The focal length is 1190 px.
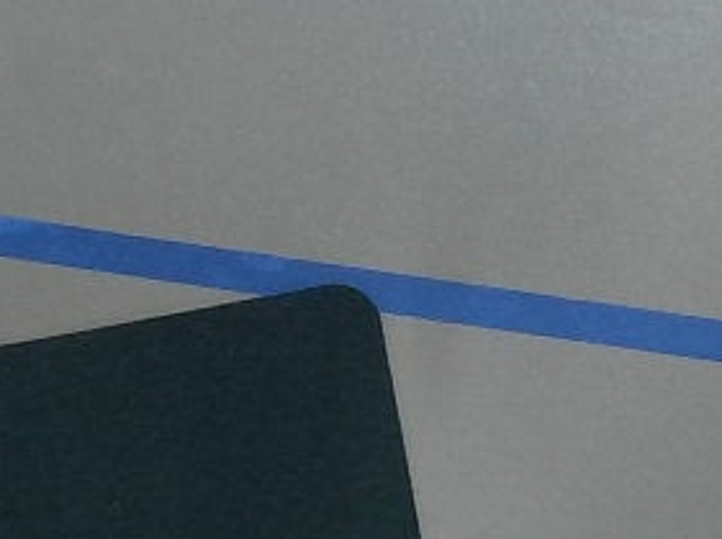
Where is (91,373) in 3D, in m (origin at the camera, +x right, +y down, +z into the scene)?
(-0.066, 0.025, 0.286)

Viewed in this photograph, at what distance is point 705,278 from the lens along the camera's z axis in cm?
29.0

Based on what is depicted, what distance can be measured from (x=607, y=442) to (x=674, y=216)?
57mm

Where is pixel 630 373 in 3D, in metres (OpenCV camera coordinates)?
(0.065, 0.025, 0.288)

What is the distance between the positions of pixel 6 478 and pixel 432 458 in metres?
0.105

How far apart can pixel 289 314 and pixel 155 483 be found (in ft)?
0.173

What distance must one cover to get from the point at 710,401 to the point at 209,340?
122 mm

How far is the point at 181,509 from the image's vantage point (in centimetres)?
28.3

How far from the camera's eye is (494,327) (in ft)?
0.947

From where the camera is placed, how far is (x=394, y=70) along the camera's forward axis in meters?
0.292

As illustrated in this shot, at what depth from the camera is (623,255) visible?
0.290 meters

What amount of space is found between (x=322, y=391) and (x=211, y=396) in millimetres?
27

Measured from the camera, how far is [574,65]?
0.293 meters

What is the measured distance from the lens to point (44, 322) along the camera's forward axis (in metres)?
0.287

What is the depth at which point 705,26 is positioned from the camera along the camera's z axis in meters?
0.294

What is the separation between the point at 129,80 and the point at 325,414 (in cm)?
9.4

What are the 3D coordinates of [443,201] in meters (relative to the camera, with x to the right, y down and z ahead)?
(0.020, -0.016, 0.290)

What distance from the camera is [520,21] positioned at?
0.293 metres
